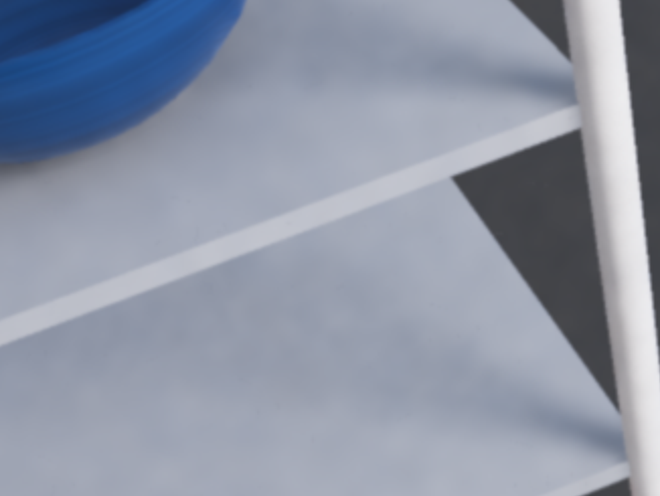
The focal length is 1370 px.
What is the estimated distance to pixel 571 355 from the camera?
0.539 m

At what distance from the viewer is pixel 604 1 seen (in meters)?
0.372

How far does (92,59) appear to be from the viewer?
37.7cm

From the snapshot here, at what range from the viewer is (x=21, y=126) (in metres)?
0.390
